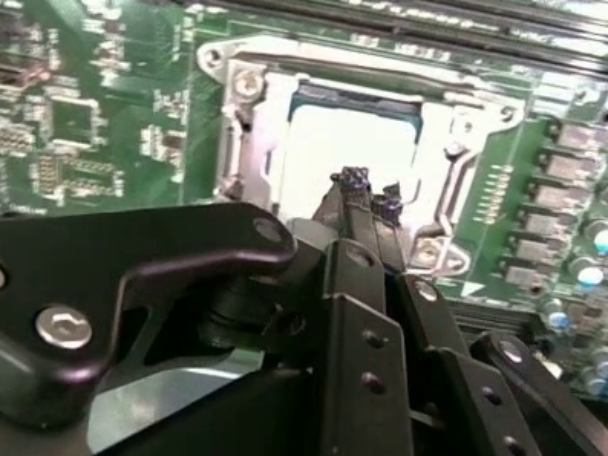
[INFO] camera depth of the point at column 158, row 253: 9.2 cm.
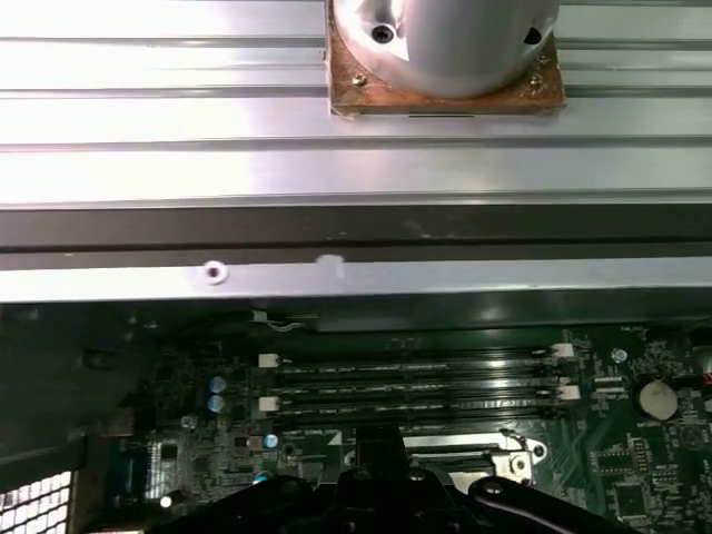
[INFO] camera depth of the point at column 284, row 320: 21.1 cm.
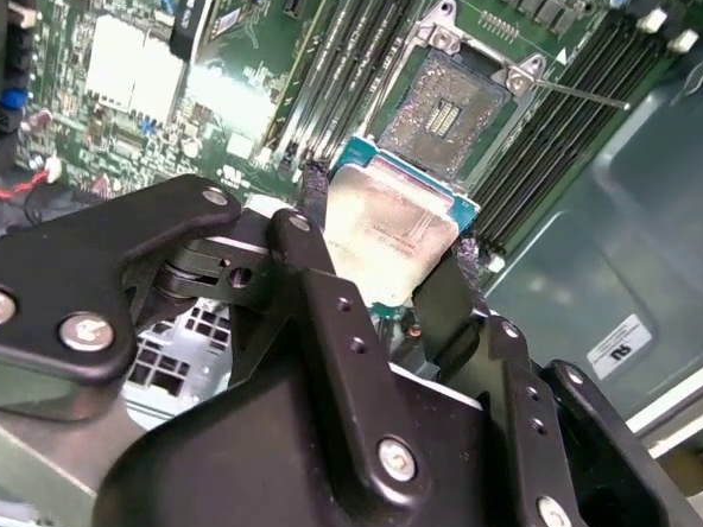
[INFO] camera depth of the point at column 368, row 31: 23.5 cm.
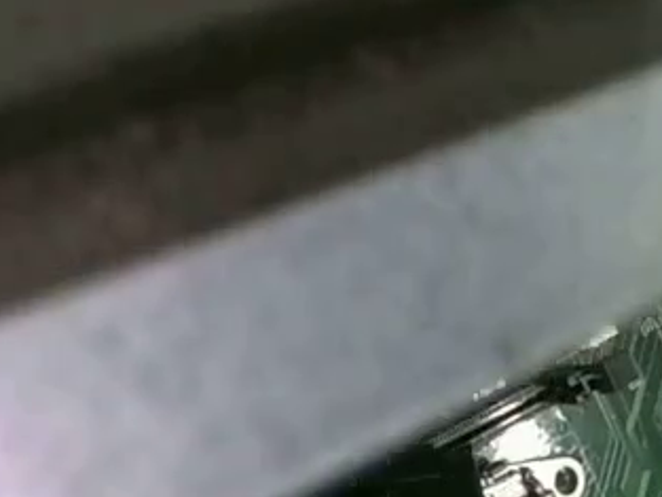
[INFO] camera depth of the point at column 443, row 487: 13.3 cm.
